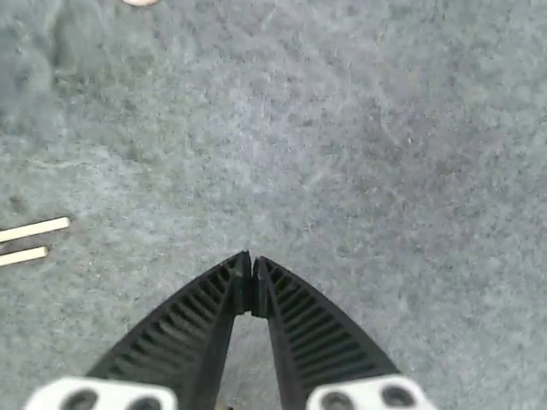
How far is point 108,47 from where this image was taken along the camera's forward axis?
0.22 m

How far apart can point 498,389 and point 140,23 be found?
324mm

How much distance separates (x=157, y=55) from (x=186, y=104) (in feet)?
0.10

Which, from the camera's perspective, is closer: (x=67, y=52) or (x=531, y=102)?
(x=67, y=52)

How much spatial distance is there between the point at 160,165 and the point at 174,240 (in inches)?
1.79

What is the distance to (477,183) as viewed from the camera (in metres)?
0.25

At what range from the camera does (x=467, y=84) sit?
0.786 ft

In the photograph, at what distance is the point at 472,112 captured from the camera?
0.24m

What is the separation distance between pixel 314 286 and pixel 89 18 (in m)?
0.20

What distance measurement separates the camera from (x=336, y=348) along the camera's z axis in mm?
89

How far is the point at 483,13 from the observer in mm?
236

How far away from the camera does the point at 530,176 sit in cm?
24.9

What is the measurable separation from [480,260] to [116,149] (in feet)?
0.78

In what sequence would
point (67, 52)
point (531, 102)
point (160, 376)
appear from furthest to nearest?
point (531, 102) > point (67, 52) > point (160, 376)

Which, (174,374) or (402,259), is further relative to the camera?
(402,259)

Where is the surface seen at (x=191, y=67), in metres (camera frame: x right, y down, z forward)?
(-0.045, -0.077, 0.225)

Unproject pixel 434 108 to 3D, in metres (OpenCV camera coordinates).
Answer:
(0.101, -0.057, 0.239)

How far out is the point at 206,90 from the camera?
0.23 m

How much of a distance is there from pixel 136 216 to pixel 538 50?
267 mm

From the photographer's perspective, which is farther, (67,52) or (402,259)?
(402,259)

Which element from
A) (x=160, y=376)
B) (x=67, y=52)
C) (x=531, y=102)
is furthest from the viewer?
(x=531, y=102)

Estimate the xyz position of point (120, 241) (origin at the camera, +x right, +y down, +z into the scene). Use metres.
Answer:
(-0.088, 0.024, 0.230)

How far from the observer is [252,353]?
240mm
